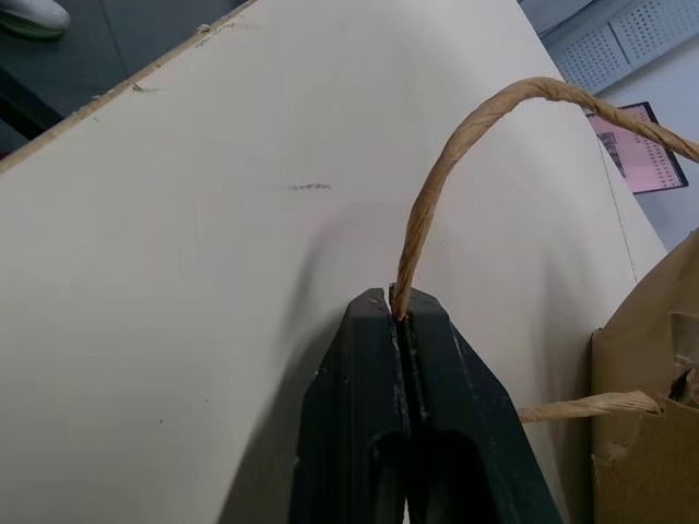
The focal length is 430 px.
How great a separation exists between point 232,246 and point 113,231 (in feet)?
0.076

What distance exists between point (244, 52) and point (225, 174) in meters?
0.040

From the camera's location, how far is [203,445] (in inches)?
2.92

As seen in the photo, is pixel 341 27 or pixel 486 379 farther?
pixel 341 27

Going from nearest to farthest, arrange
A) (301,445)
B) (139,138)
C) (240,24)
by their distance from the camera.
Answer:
(301,445)
(139,138)
(240,24)

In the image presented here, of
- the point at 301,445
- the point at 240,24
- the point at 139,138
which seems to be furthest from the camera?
the point at 240,24

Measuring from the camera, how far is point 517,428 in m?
0.061

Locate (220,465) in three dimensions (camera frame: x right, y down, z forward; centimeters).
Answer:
(-2.1, 3.6, 7.5)

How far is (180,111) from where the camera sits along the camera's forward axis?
0.094m

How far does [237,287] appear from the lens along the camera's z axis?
0.292 ft

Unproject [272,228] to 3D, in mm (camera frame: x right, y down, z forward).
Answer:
(-16, -7, 101)

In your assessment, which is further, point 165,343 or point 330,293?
point 330,293

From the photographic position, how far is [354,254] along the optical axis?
0.116 metres

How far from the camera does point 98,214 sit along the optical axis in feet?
0.247

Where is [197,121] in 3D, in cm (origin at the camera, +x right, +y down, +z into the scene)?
(-3.3, -3.1, 9.7)

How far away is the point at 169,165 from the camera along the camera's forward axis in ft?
0.289

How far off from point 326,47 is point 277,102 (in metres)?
0.042

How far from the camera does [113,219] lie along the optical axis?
7.7cm

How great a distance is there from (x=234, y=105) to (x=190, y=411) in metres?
0.071

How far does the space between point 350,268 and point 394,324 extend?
38mm

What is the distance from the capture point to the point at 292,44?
13.2 centimetres

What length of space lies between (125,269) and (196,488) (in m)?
0.039

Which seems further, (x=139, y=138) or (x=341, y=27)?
(x=341, y=27)
